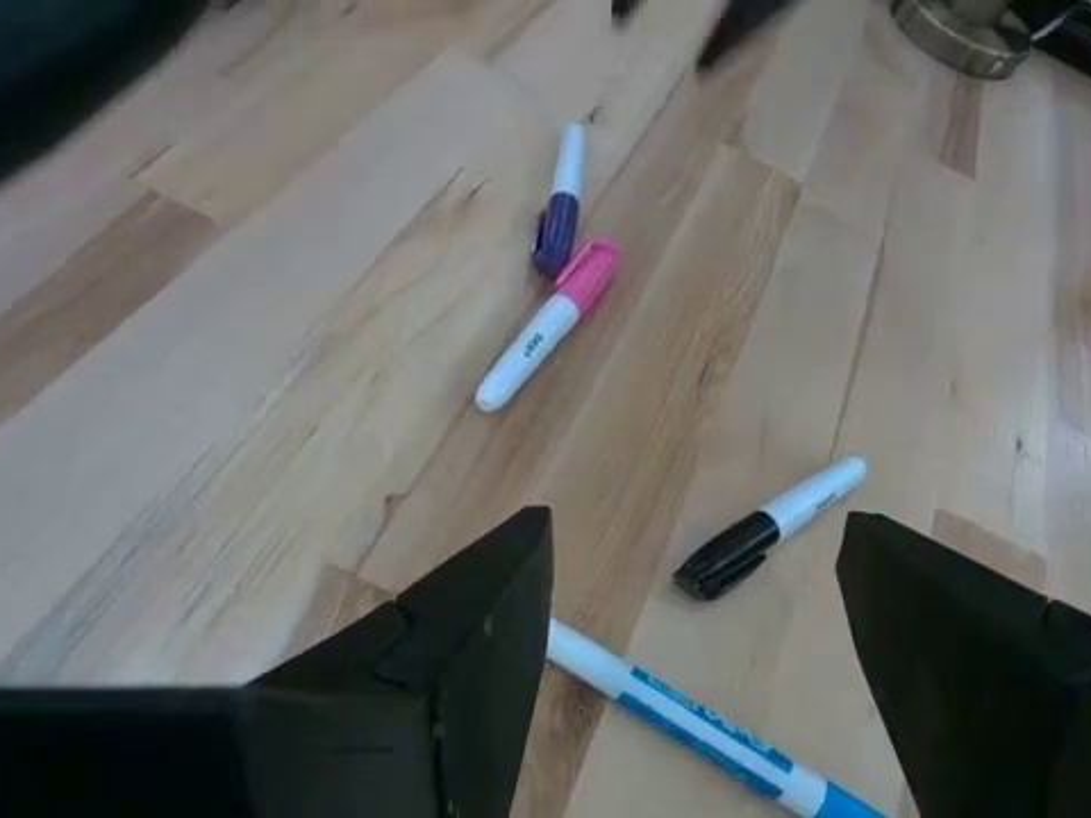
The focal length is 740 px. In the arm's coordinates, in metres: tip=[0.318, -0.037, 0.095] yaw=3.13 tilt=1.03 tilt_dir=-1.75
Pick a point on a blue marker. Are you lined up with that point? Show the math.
Blue marker: at (676, 716)
Going straight down, the gripper lands at: (569, 729)
Gap right in the picture ≈ 0.027 m
Gap up in the picture ≈ 0.003 m
Picture right, in the arm's axes = (cos(yaw), sin(yaw)) = (cos(3.13), sin(3.13)) = (-1.000, 0.012)
Picture up, in the arm's axes = (-sin(yaw), cos(yaw)) = (-0.012, -1.000)
Move = gap right · picture right + gap up · picture up = 0.027 · (-1.000, 0.012) + 0.003 · (-0.012, -1.000) = (-0.027, -0.003) m
New position = tip + move = (0.318, -0.037) + (-0.027, -0.003) = (0.291, -0.040) m
Distance to move = √((-0.027)² + (-0.003)²) = 0.027 m
Lined up (within 0.02 m)? 0.027 ≥ 0.02, so no
